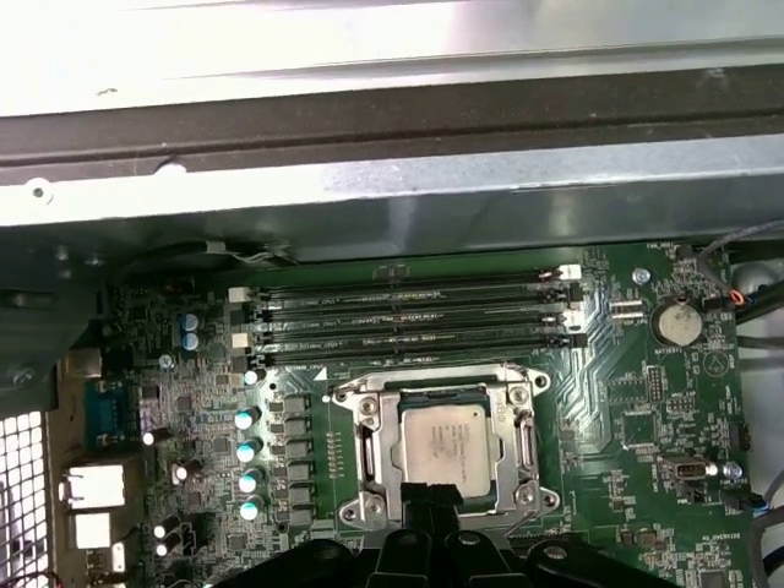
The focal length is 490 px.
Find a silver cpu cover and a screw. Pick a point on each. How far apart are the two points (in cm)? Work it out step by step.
Silver cpu cover: pixel (439, 425), depth ≈ 22.0 cm
Screw: pixel (641, 276), depth ≈ 23.0 cm
Difference across the image ≈ 11.9 cm
Depth difference = 23.0 − 22.0 = 1.0 cm
Total distance = √(difference across the image² + depth difference²) = √(11.9² + 1.0²) = 11.9 cm
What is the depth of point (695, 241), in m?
0.23
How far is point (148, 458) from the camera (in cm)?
22.3
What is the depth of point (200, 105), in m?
0.08
